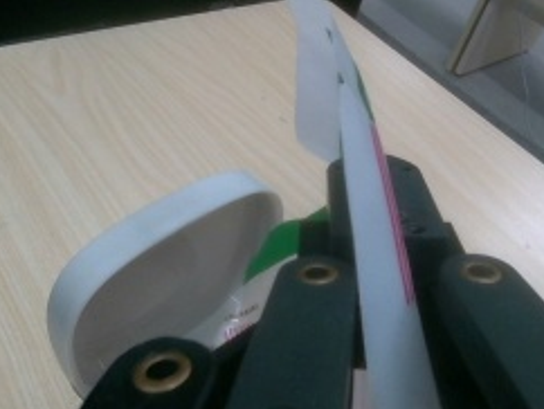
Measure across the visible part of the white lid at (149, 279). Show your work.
Actual size ≈ 6.9 cm
Edges: (52, 339), (277, 202)
Apparent size = √((277 - 52)² + (339 - 202)²) = 263 px
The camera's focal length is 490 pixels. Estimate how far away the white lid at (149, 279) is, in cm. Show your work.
Distance from the camera = focal length · actual size / apparent size = 490 · 6.9 / 263 = 12.9 cm
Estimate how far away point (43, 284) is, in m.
0.288
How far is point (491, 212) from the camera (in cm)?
43.0
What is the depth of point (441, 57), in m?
1.892
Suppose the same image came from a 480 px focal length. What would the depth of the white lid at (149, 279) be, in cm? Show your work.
Distance from the camera = focal length · actual size / apparent size = 480 · 6.9 / 263 = 12.6 cm
